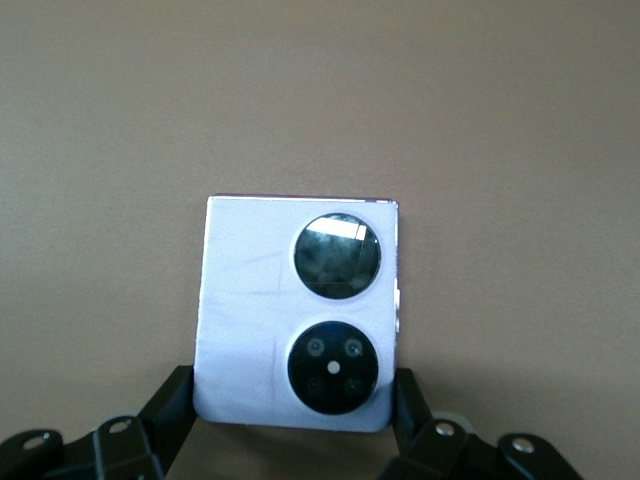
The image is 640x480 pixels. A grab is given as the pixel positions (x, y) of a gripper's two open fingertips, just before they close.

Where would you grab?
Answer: [[191, 302], [414, 315]]

